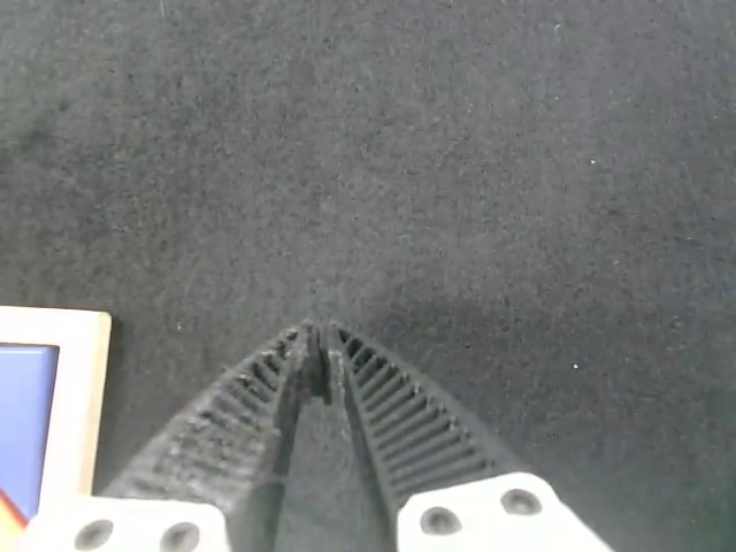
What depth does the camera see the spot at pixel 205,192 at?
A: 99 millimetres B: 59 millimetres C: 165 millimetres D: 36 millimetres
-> C
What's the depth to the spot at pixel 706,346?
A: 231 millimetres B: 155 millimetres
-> B
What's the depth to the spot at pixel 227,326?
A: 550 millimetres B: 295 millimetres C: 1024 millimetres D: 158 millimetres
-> D
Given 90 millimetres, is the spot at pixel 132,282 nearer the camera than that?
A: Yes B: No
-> B
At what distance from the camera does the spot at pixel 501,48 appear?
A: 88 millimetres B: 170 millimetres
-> B
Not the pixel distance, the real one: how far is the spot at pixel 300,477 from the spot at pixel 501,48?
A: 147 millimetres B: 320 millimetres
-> A
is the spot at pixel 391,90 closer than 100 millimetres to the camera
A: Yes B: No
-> B
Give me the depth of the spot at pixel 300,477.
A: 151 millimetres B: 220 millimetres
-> A
